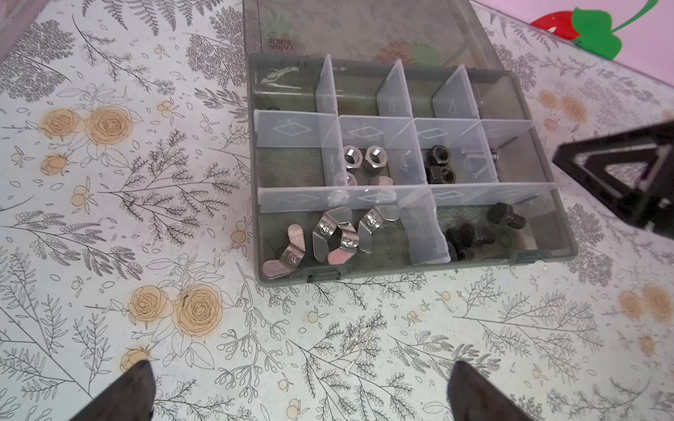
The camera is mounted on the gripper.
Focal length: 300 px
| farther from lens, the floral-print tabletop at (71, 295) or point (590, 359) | Point (590, 359) |
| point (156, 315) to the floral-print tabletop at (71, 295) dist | 66 mm |
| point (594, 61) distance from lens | 479 mm |
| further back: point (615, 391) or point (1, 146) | Point (615, 391) |
